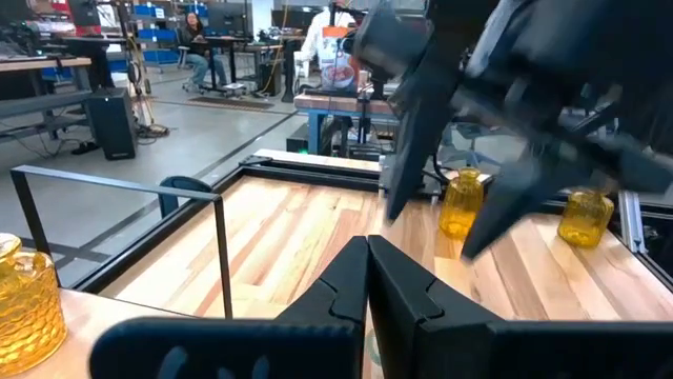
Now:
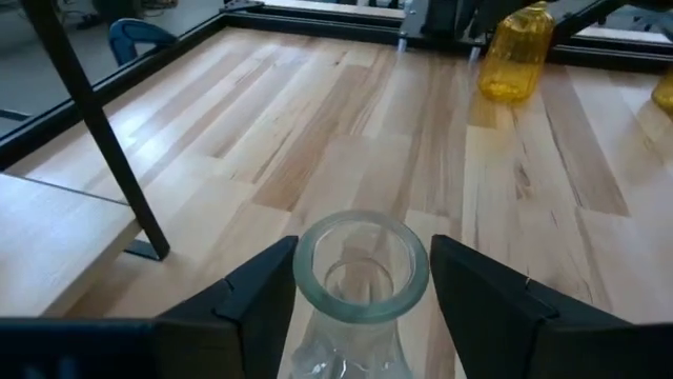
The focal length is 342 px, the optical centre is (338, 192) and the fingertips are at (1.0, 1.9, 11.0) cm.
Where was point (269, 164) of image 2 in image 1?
[297, 290]
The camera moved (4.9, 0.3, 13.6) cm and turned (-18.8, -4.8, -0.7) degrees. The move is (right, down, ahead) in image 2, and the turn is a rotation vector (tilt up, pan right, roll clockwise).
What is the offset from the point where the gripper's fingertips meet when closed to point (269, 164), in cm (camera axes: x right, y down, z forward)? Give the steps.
Match in image 1: (297, 290)
Lens distortion: small
With the camera's turn undone = (297, 290) rotated by (18.8, 4.8, 0.7) degrees = (327, 175)
Parallax in x = 327 − 269 = 58 px
Pixels from centre = 327 − 338 = -11 px
Depth = (focal length × move right − pixels from centre × move ahead) / parallax = (342 × 4.9 − (-11) × 13.6) / 58 = (1675.8 − (-149.6)) / 58 = 1825.4 / 58 = 31.5 cm
Right of the camera = (x − centre x) × depth / focal length = (269 − 338) × 31.5 / 342 = -6.4 cm
Down from the camera = (y − centre y) × depth / focal length = (164 − 192) × 31.5 / 342 = -2.6 cm
From the fingertips = (right, down, depth) − fingertips = (-6.4, -2.6, 31.5) − (1.0, 1.9, 11.0) = (-7.4, -4.5, 20.5) cm
Is that point where the fingertips would close? no
